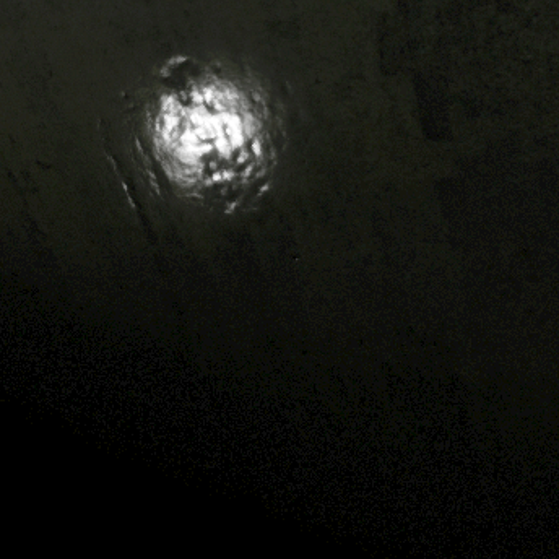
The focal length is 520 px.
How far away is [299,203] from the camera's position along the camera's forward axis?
30.8 inches

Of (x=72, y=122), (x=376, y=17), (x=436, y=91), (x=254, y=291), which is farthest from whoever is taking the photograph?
(x=254, y=291)

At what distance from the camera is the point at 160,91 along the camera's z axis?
0.73 metres

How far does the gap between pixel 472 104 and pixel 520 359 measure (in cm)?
40

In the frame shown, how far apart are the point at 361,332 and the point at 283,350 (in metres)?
0.15

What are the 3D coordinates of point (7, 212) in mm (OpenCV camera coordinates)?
(-548, -132, 976)

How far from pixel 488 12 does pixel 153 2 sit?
0.41m

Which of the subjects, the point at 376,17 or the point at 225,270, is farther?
the point at 225,270

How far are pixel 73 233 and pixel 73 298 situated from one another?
18cm

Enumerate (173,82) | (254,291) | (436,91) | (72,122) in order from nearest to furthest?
(436,91) < (173,82) < (72,122) < (254,291)

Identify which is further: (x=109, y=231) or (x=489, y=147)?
(x=109, y=231)

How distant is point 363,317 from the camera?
2.89 ft

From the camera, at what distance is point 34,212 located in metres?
0.95

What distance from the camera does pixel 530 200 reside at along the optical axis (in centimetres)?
69

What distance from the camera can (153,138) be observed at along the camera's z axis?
0.78 m

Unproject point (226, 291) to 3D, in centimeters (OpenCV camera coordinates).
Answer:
(-10, 2, 93)

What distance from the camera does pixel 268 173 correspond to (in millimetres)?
763

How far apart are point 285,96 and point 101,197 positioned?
0.39 metres

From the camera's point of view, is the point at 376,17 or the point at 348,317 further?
the point at 348,317

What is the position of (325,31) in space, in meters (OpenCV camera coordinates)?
(0.06, -0.31, 0.62)

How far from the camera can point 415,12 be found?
0.58m

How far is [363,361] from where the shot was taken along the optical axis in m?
0.94

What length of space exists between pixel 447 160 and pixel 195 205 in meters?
0.38
